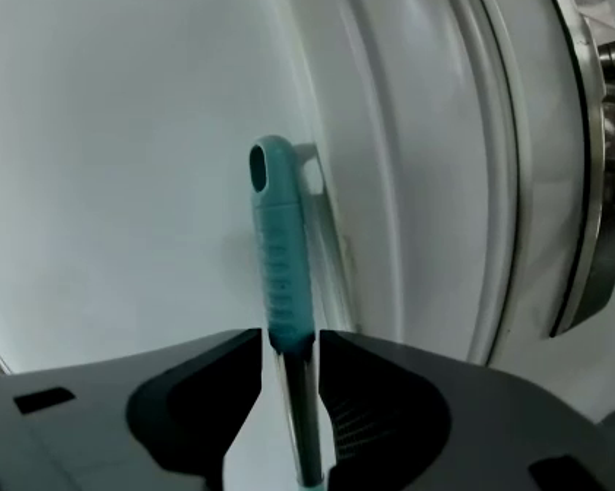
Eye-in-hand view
**Question:** Tell me the distance from the viewpoint to the mop at (279, 262). Round it. Answer in a sentence.
**Answer:** Measured from the camera, the mop at (279, 262) is 9 centimetres away.

**Question:** Depth to pixel (230, 133), please. Round it. Answer in a sentence.
**Answer:** From where the picture was taken, pixel (230, 133) is about 9 centimetres away.

**Question:** Which of these two is further from the camera: pixel (240, 148), pixel (154, 281)? Answer in a sentence.
**Answer:** Measured from the camera, the farther of pixel (240, 148) and pixel (154, 281) is pixel (154, 281).

**Question:** How much more distant than pixel (279, 231) is pixel (130, 278)? Round it. Answer in a sentence.
**Answer:** Subtracting the depth of pixel (279, 231) from that of pixel (130, 278) gives 4 centimetres.

